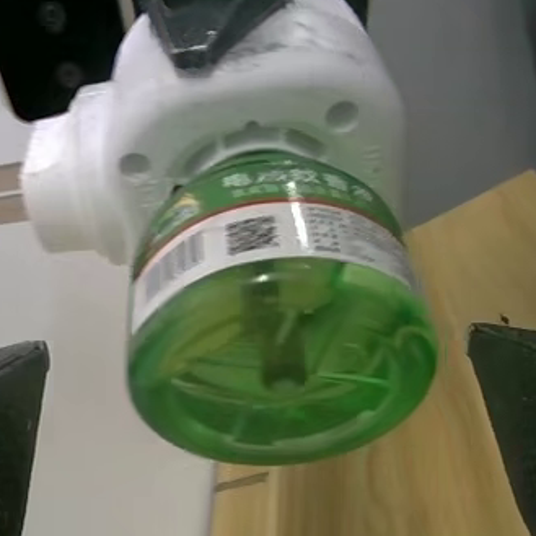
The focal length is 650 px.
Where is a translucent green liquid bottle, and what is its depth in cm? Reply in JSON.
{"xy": [245, 281], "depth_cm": 8.8}
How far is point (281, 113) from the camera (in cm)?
11.0
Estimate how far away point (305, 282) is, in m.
0.089
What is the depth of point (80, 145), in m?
0.119
